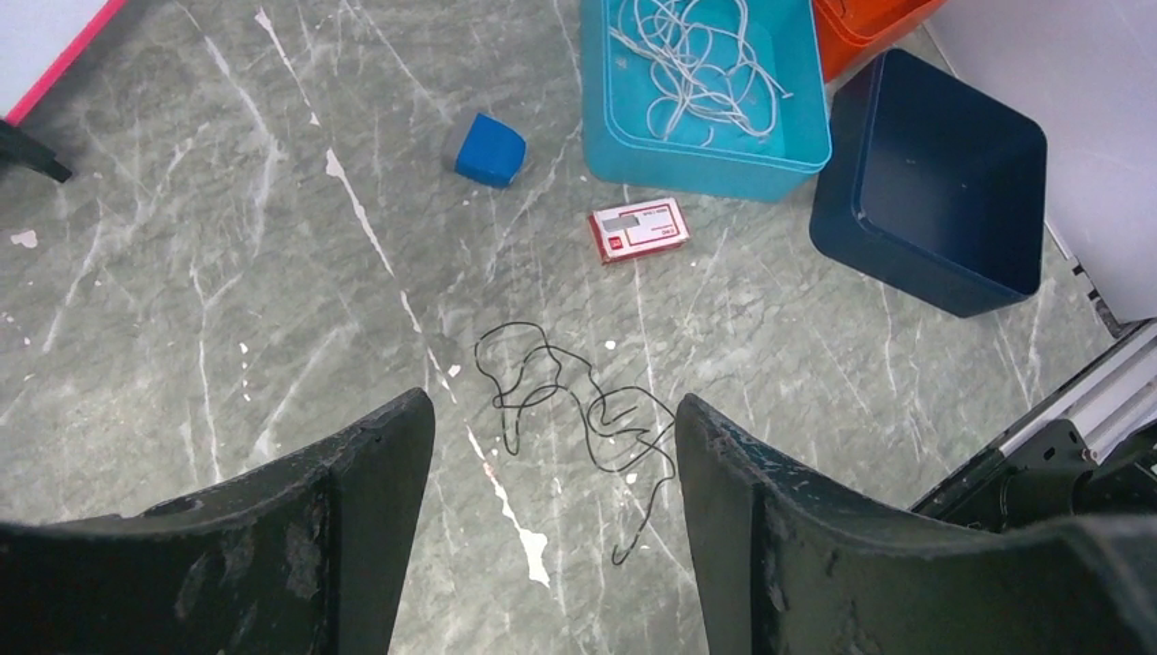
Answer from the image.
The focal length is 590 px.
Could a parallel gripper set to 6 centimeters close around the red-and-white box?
Yep.
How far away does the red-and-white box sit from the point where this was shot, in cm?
Around 43.9 centimeters.
